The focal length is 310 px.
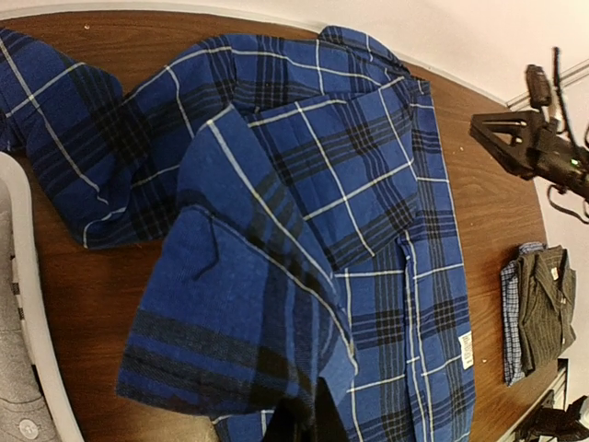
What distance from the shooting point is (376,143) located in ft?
1.172

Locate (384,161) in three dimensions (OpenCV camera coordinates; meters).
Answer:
(0.100, -0.084, 0.361)

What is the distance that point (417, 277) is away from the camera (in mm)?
358

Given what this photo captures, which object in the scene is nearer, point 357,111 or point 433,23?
point 357,111

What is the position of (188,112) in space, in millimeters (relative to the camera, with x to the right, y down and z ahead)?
(-102, -106, 252)

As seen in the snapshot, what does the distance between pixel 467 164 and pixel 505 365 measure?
36.0 cm

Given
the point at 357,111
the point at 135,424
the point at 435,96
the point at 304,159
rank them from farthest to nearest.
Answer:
1. the point at 435,96
2. the point at 357,111
3. the point at 304,159
4. the point at 135,424

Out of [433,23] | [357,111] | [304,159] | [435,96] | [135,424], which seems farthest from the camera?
[435,96]

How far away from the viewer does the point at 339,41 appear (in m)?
0.367

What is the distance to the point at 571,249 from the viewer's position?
562 millimetres

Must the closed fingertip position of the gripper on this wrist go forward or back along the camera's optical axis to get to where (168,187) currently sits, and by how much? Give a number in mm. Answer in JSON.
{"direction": "forward", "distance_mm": 151}

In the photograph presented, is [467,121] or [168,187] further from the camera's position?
[467,121]

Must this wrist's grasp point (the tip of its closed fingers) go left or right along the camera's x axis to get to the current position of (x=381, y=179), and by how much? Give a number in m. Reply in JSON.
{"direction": "right", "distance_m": 0.093}

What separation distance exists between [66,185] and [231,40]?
0.750 feet

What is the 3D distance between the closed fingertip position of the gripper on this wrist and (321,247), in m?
0.218

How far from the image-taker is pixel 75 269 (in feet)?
0.703

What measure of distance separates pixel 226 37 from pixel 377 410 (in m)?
0.450

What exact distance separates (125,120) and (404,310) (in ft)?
1.164

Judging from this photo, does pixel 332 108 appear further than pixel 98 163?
Yes

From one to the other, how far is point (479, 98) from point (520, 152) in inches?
15.23

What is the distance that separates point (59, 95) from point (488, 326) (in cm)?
60.7

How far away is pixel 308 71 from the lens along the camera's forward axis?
337mm

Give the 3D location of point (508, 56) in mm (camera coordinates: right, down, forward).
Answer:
(436, -367, 484)

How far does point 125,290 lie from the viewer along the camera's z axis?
23.1cm

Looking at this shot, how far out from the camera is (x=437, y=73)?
1.687 feet

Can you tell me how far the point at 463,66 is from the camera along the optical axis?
52.8cm

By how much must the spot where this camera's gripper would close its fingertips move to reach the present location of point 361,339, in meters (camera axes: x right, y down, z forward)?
(0.062, 0.064, 0.223)
